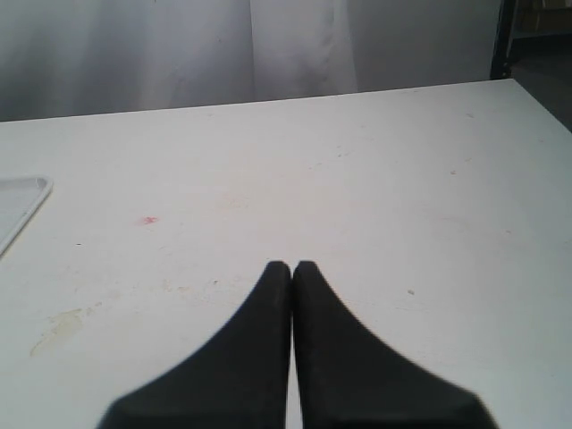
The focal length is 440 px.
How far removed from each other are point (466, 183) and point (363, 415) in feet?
1.491

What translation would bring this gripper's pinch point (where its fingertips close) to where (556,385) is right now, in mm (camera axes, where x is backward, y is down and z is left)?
(-157, 85, -168)

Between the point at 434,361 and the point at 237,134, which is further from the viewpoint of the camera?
the point at 237,134

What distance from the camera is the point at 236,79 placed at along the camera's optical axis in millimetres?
855

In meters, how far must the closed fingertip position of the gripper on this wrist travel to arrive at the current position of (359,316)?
0.228

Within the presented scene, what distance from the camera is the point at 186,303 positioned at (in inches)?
14.20

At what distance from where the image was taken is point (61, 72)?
847 millimetres

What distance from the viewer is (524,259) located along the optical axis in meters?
0.368

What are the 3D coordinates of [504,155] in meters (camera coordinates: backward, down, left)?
(-0.503, -0.045, -0.249)

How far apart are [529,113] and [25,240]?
0.617 m

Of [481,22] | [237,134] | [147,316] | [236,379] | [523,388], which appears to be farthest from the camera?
[481,22]

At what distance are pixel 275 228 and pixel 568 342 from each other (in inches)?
9.80

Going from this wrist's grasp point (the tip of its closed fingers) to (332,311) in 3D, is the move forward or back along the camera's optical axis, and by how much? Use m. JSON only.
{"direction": "back", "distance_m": 0.032}

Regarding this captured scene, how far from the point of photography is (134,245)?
0.429m

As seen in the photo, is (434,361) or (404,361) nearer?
(404,361)

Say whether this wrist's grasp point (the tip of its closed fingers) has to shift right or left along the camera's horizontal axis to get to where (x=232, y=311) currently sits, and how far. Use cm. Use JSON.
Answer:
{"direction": "left", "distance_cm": 4.3}

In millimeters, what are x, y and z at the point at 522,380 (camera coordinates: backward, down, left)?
(-282, 117, -150)

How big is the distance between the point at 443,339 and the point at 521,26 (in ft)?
9.476

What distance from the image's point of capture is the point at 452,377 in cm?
28.8

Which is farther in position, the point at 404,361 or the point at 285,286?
the point at 285,286

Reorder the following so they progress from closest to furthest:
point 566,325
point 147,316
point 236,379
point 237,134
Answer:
point 236,379 → point 566,325 → point 147,316 → point 237,134

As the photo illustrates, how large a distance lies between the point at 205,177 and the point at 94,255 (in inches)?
6.12

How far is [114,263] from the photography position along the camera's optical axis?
410mm

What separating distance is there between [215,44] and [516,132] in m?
0.537

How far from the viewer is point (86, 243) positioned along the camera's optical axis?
1.437 feet

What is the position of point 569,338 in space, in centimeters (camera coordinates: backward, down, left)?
(-30.4, 9.7, -19.5)

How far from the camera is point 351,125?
1.980ft
